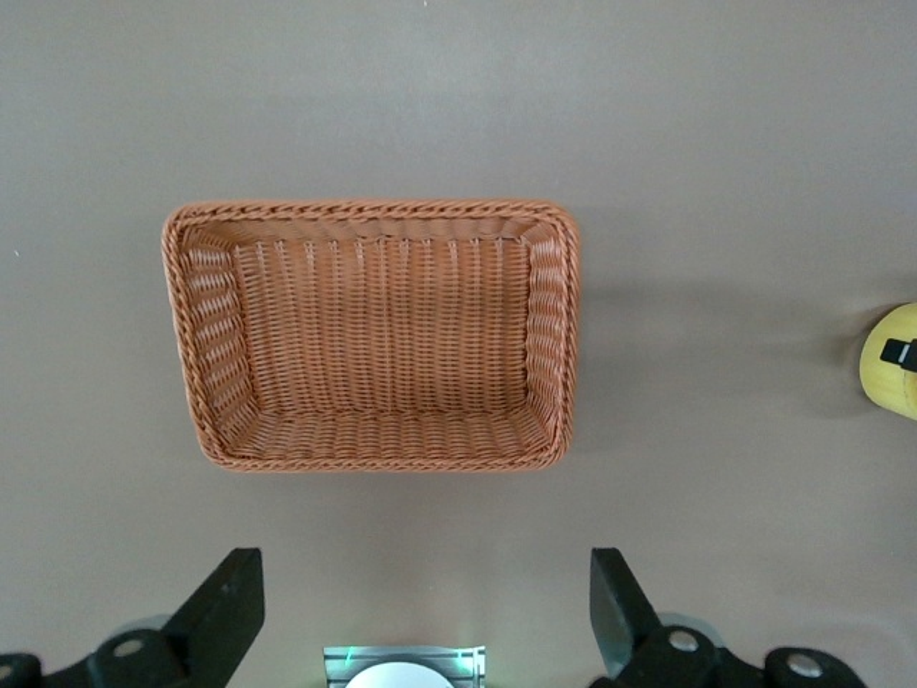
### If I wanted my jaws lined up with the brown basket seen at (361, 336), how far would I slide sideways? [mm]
88 to the left

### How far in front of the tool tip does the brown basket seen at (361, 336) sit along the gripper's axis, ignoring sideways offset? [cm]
37.7

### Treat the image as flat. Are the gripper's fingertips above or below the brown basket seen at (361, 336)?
below

